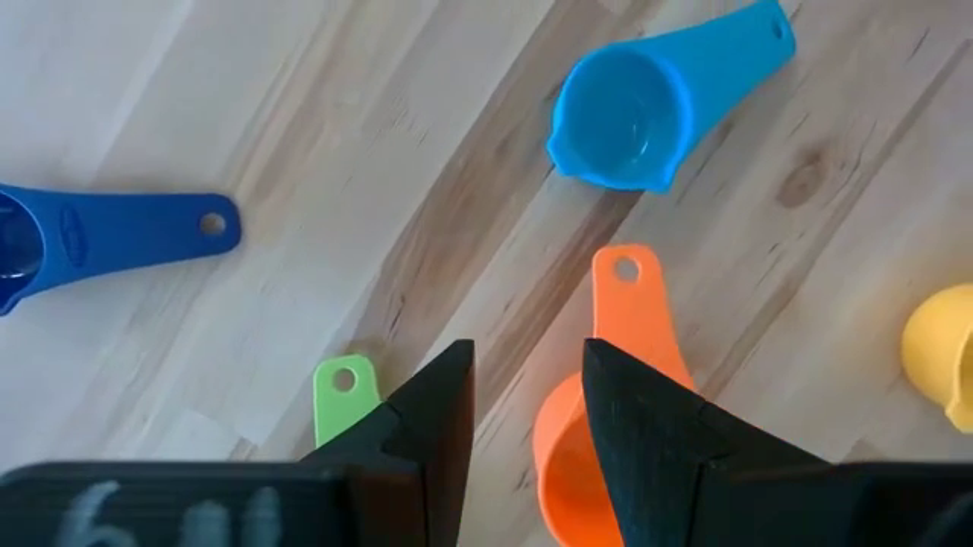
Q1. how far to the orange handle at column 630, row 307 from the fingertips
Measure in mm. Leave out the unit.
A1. 108

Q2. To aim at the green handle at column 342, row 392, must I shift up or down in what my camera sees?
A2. down

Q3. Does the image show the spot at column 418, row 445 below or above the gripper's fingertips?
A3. below

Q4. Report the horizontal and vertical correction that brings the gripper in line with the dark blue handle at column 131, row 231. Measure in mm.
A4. left by 171, up by 0

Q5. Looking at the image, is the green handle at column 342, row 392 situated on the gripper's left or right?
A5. left

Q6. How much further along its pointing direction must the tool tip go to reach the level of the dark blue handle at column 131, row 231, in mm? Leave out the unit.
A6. 115

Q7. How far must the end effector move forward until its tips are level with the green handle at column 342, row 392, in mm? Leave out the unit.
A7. 101

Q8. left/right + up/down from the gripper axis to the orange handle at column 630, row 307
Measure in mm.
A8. right by 48, down by 27

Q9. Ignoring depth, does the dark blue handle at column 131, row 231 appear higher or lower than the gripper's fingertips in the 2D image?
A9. higher

